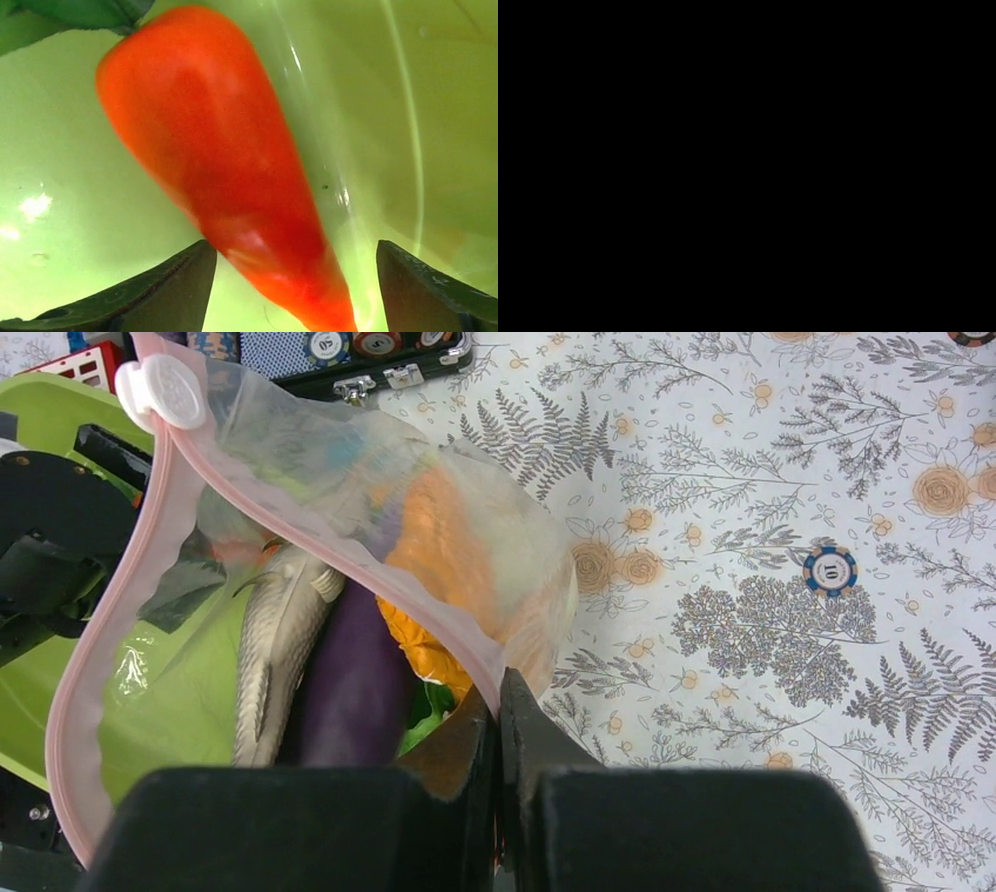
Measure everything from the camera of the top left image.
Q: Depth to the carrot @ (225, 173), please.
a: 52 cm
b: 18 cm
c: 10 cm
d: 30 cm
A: c
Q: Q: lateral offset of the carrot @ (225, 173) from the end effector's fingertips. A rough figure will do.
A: Left 2 cm
